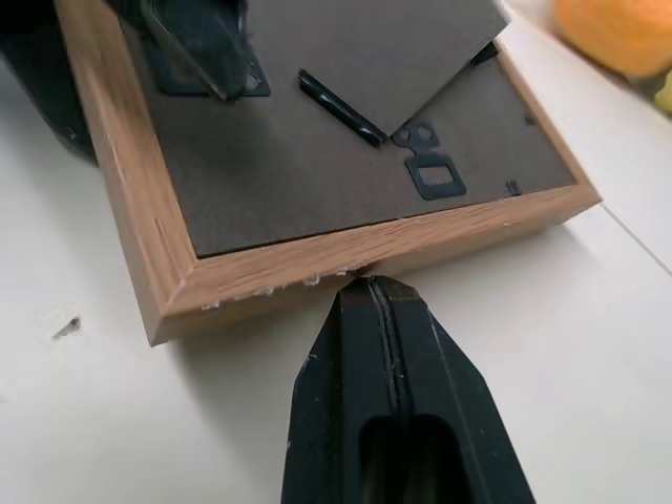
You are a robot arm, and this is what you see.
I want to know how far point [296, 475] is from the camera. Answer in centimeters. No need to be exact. ~5 cm
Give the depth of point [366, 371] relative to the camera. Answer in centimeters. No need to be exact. ~6 cm
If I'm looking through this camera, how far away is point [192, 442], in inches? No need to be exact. ~4 in
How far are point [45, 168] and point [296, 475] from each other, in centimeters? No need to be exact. ~11 cm
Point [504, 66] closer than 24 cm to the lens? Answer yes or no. yes
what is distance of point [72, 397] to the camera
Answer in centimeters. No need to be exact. ~9 cm
